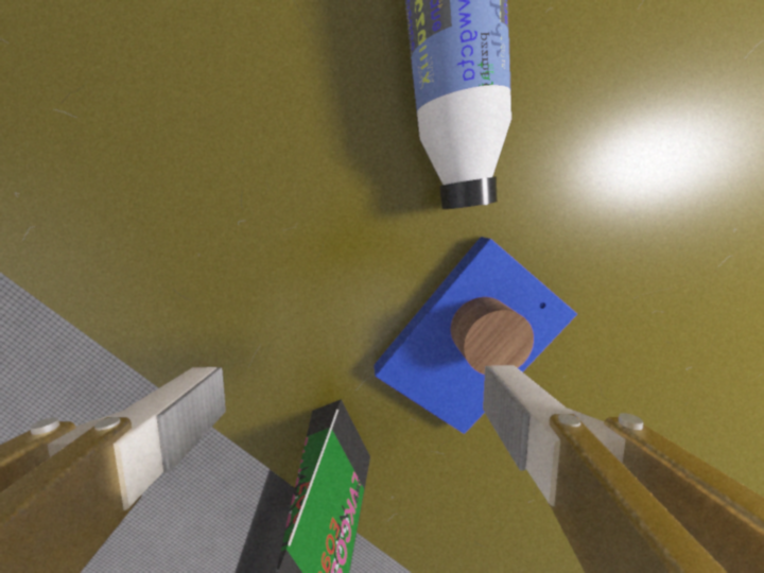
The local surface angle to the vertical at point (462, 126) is 61°.
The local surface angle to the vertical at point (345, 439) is 12°.
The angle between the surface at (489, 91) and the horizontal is 13°.
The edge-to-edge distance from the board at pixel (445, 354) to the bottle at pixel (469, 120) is 0.9 inches.
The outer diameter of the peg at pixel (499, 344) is 1.6 inches.
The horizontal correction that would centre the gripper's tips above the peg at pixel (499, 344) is 3.3 inches.
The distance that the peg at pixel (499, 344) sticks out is 1.0 inches.
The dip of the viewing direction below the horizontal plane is 74°.
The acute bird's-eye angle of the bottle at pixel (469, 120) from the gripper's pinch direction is 82°.
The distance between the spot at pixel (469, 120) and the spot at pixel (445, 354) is 5.4 inches.
